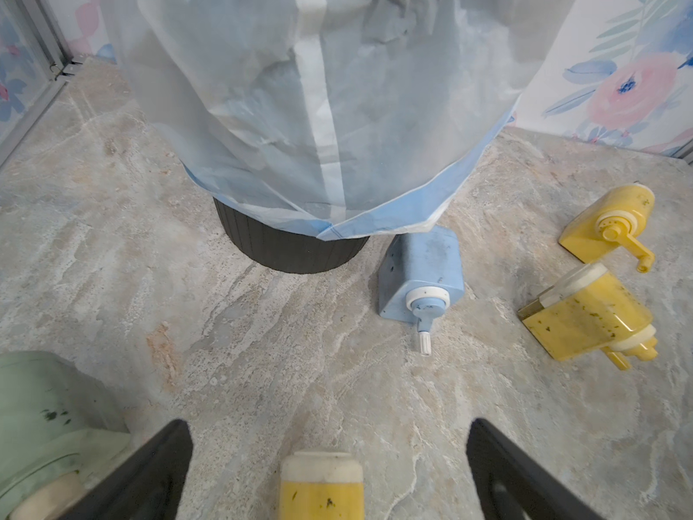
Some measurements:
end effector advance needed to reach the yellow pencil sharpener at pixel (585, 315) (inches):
6
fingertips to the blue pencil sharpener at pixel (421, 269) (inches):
7
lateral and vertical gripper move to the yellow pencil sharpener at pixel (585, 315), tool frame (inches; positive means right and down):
(9, 3)
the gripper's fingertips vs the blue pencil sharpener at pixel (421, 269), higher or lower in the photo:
lower
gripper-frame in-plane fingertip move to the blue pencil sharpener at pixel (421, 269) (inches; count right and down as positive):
(3, 1)
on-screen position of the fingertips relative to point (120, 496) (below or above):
above
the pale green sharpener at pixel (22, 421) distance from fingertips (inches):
6
